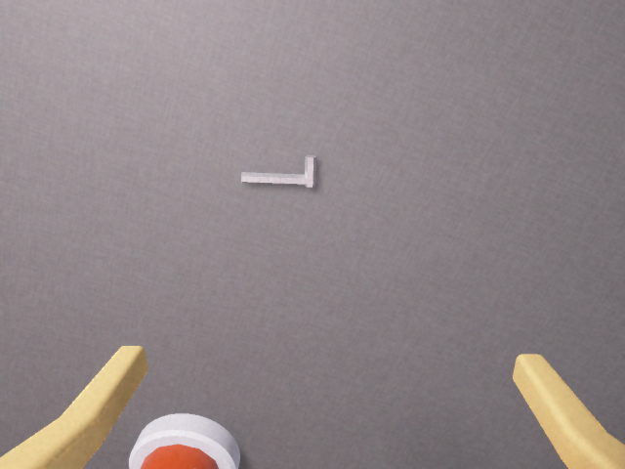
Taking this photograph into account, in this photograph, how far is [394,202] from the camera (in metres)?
0.28

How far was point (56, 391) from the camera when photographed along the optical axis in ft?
1.14

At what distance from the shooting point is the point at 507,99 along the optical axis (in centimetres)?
25.6

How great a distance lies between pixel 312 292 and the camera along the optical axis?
0.31 metres

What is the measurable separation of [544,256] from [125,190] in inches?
11.36

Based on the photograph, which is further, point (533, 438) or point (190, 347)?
point (533, 438)

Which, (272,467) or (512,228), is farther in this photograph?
(272,467)

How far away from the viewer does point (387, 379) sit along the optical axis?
0.34 meters

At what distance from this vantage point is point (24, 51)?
25.2 centimetres

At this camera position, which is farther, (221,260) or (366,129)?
(221,260)

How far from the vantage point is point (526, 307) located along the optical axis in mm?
309

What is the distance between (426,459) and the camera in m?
0.37

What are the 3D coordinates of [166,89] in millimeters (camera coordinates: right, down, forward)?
(-89, -88, 258)

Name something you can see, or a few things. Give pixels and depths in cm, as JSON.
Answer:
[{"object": "hex key", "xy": [285, 178], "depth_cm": 27.1}]

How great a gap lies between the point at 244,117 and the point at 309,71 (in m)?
0.05

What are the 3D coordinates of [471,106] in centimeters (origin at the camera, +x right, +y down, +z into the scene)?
(9.6, -7.8, 25.8)

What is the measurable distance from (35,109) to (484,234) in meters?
0.30

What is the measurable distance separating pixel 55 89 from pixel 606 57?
0.33 metres
